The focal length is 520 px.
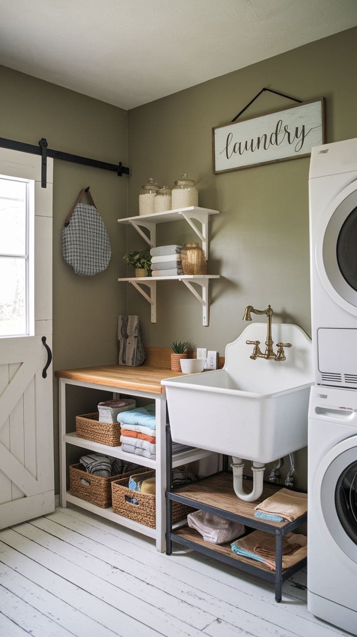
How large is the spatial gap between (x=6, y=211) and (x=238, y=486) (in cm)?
190

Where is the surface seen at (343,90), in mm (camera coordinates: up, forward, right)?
(1057, 2416, 767)

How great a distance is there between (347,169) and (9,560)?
2.28 metres

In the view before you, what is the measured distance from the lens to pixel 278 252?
2.69 metres

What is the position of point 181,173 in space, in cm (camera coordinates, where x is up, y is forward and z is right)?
(89, 318, 2)

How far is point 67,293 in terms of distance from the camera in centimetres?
321

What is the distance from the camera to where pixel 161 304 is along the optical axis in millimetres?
3309

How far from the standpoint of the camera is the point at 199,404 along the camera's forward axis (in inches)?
89.3

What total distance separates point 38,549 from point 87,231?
1.80 metres

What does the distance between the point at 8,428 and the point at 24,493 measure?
0.38 meters

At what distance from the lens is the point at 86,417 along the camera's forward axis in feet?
10.7

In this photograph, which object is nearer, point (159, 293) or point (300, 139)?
point (300, 139)

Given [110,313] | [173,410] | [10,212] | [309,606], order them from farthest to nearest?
[110,313], [10,212], [173,410], [309,606]

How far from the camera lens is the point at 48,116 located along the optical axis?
3.07 m

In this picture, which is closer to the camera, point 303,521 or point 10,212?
point 303,521

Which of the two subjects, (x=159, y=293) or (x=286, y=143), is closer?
(x=286, y=143)

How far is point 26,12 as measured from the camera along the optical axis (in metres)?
2.31

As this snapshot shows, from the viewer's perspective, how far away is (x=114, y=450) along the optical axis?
2.82m

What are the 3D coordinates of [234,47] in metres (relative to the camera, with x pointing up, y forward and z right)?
(1.36, 2.61, 0.28)

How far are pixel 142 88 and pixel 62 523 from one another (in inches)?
101

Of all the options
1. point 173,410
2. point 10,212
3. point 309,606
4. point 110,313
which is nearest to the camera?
point 309,606

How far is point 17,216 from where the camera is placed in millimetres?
2926

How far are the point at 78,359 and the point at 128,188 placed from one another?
121cm
